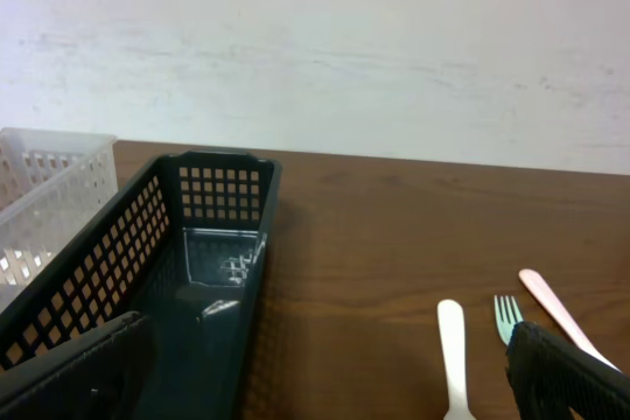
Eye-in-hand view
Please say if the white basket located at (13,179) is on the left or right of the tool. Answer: left
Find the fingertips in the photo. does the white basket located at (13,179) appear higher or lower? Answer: higher
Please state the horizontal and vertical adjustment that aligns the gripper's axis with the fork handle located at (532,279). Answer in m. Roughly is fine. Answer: right 0.20 metres / down 0.15 metres
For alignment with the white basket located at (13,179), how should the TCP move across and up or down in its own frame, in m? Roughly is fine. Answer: left 0.33 metres / down 0.06 metres
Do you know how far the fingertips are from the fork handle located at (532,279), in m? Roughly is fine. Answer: about 0.35 metres
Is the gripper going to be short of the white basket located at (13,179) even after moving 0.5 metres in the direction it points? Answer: nope
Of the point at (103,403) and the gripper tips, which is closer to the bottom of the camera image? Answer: the point at (103,403)
